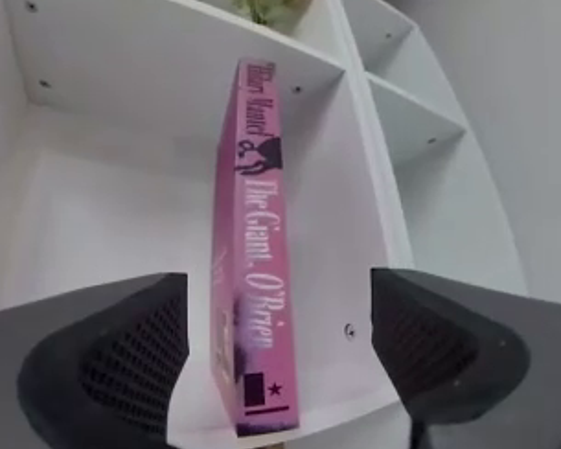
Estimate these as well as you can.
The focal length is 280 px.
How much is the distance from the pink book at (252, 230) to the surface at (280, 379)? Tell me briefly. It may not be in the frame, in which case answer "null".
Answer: 0.100 m or so.
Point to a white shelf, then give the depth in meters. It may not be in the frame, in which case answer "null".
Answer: (57, 26), 0.214 m
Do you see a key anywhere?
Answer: no
